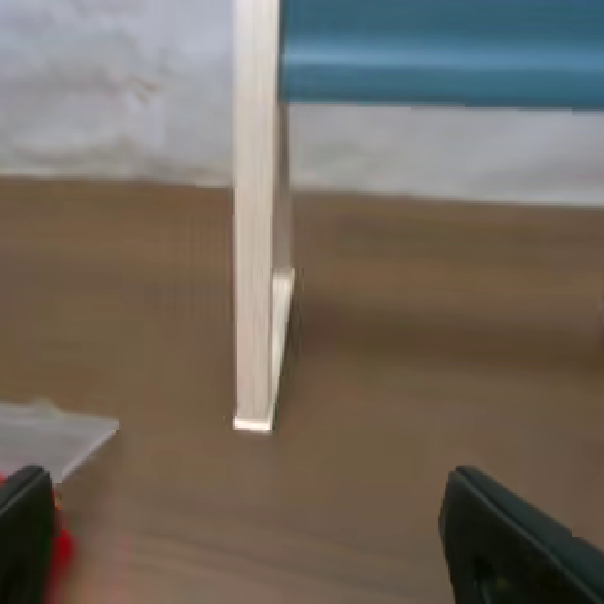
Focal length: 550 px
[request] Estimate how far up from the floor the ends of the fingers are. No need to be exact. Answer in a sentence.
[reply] The drop is 0.22 meters.
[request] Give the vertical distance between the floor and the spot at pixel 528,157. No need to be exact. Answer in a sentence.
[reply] Its height is 0.05 meters.
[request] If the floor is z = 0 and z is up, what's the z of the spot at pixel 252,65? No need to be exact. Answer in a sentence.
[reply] It's 0.23 meters up.
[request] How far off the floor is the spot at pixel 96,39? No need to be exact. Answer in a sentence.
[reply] It's 0.15 meters up.
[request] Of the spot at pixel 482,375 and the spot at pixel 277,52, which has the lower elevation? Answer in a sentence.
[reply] The spot at pixel 482,375 is lower.
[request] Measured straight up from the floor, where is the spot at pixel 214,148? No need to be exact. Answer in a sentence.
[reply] Its height is 0.05 meters.
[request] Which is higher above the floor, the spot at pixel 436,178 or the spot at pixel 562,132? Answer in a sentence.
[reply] The spot at pixel 562,132 is higher.
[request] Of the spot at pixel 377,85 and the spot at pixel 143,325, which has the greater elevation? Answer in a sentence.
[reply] It's the spot at pixel 377,85.
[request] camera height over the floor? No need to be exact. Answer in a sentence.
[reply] It's 0.32 meters up.
